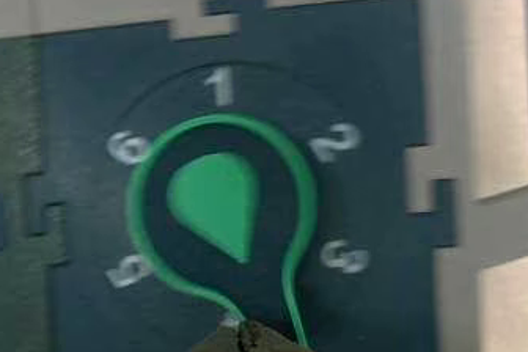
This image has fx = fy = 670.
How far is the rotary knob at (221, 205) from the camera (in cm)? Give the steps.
Actual size ≈ 2.0 cm
Endpoints: (166, 199), (257, 210)
Size in the image = √((257 − 166)² + (210 − 199)²) = 92 px
Depth = focal length × actual size / size in the image = 670 × 2.0 / 92 = 14.6 cm
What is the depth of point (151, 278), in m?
0.17
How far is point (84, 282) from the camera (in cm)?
17.5
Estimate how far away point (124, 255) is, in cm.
17.3
